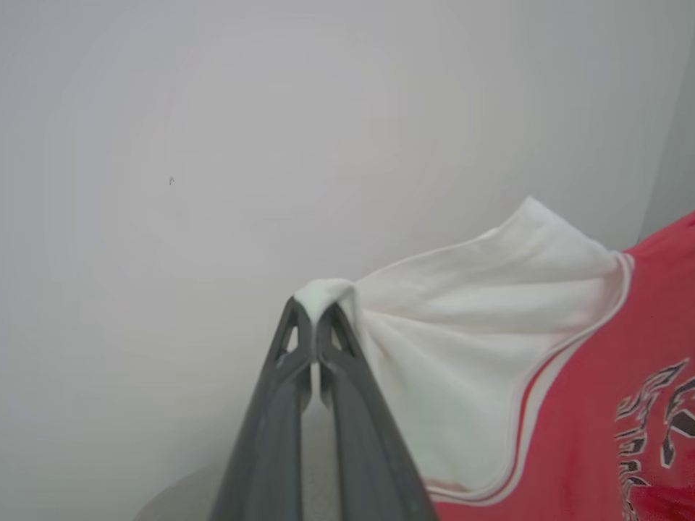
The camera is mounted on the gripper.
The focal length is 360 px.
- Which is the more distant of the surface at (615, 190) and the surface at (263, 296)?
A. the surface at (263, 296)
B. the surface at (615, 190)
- B
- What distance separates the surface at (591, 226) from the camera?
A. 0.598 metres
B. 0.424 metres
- A
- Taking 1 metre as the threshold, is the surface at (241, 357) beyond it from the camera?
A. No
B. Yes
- A
